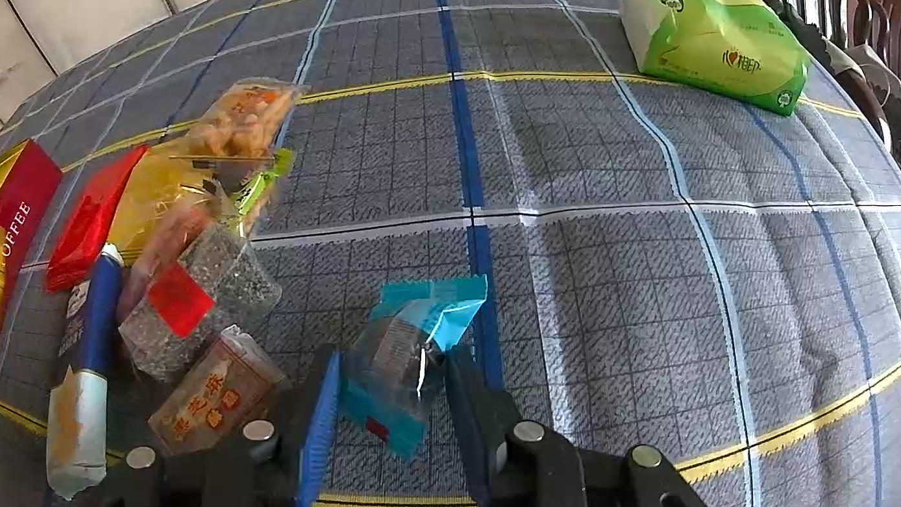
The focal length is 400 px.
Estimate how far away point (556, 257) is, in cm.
14.6
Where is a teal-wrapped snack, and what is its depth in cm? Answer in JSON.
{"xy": [393, 367], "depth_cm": 10.5}
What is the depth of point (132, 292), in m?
0.151
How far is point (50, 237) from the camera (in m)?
0.225
